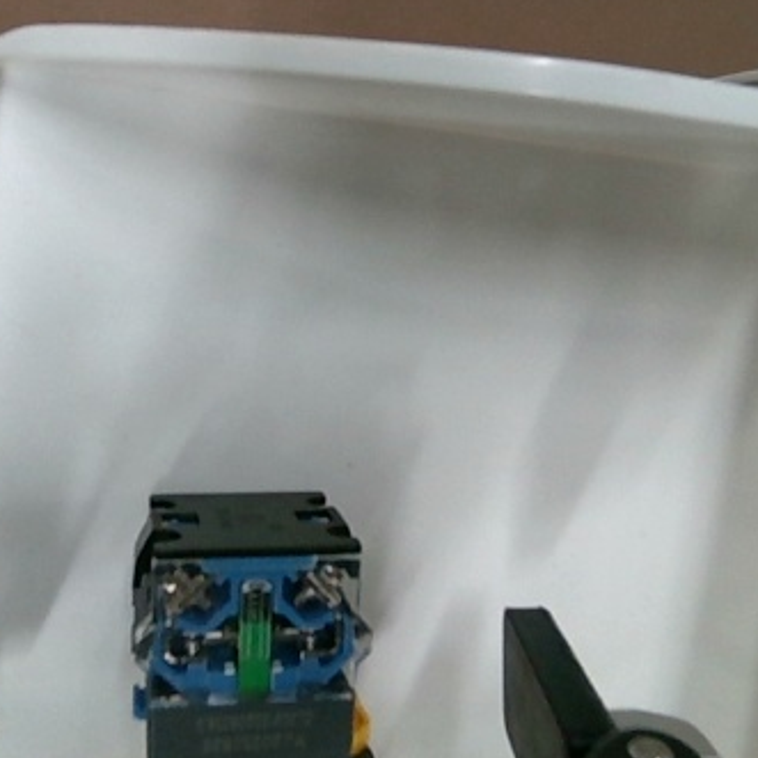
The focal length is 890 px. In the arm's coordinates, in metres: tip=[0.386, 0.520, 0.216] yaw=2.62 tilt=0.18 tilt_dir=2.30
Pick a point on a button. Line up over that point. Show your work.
Button: at (246, 722)
Going straight down, the gripper lands at: (242, 626)
Offset right in the picture ≈ -0.002 m
Offset up in the picture ≈ -0.001 m
Picture right, in the arm's axes = (cos(yaw), sin(yaw)) = (cos(2.62), sin(2.62)) = (-0.867, 0.498)
Picture up, in the arm's axes = (-sin(yaw), cos(yaw)) = (-0.498, -0.867)
Move = offset right · picture right + offset up · picture up = -0.002 · (-0.867, 0.498) + (-0.001) · (-0.498, -0.867) = (0.002, 0.000) m
Goal = tip + move = (0.386, 0.520) + (0.002, 0.000) = (0.388, 0.520) m
Distance to move = √(0.002² + 0.000²) = 0.002 m
Lined up before moving (within 0.02 m)? 0.002 < 0.02, so yes
